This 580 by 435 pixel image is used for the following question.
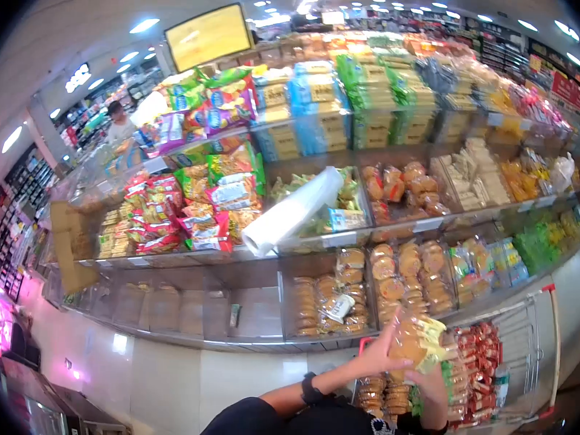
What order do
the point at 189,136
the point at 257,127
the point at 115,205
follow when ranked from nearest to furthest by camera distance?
1. the point at 257,127
2. the point at 189,136
3. the point at 115,205

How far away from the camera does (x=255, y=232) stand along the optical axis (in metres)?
0.544

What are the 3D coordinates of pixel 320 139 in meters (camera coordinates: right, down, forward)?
(0.096, -0.247, 0.675)

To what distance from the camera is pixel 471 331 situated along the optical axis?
568 mm

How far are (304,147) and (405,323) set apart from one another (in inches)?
23.22

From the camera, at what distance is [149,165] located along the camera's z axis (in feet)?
2.308

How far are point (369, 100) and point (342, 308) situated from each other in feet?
2.204

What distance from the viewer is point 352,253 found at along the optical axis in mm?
718

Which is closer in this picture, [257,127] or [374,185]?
[257,127]

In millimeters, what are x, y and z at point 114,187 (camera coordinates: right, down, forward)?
(-857, -150, 831)

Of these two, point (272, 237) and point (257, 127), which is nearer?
point (272, 237)

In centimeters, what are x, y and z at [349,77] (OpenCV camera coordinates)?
(18.0, -43.5, 57.4)

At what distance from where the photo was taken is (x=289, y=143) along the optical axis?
2.253 ft

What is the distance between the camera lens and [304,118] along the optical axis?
0.598 metres

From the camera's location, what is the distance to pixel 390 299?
0.638 metres

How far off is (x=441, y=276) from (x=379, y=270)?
0.259 m

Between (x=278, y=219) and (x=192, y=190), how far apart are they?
33.3cm

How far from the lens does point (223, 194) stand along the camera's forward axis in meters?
0.632

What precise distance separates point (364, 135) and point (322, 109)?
0.169m

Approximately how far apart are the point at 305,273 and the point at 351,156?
48.2cm

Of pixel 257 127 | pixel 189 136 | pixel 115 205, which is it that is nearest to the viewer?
pixel 257 127

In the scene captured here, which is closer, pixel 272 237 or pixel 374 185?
pixel 272 237

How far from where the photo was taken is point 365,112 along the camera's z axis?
57.0 cm
